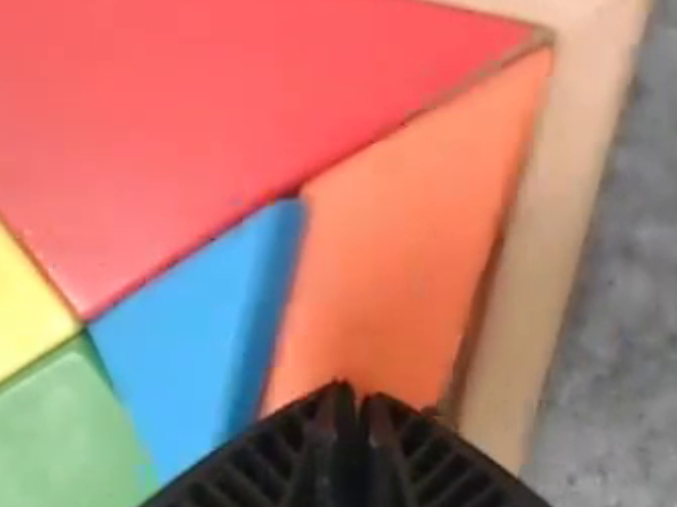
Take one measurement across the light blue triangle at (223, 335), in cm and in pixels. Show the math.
Actual size ~ 2.0 cm
Edges: (177, 265), (260, 392)
Size in pixels = sqrt((260 - 177)**2 + (392 - 265)**2) = 152 px
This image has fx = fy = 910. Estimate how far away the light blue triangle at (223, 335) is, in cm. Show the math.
Distance from the camera = focal length * actual size / size in pixels = 910 * 2.0 / 152 = 12.0 cm
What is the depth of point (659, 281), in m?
0.13
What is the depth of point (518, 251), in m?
0.12
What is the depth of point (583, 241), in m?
0.12
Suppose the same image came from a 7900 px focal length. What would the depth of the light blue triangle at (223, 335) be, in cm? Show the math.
Distance from the camera = focal length * actual size / size in pixels = 7900 * 2.0 / 152 = 103.9 cm
